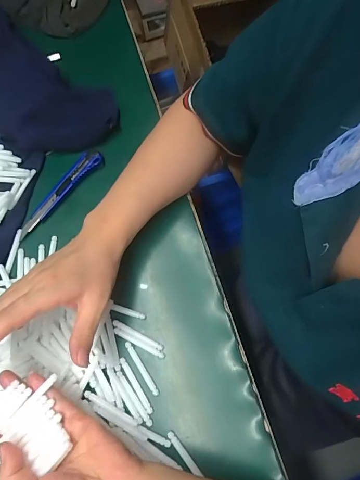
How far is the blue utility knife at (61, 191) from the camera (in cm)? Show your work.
Opposite edges: (21, 231), (102, 155)
Physical size parallel to the image plane ≈ 13.6 cm
Size in the image = sqrt((102 - 21)^2 + (231 - 155)^2) = 111 px
Focal length ≈ 340 px
Depth = focal length * physical size / size in the image = 340 * 13.6 / 111 = 41.7 cm
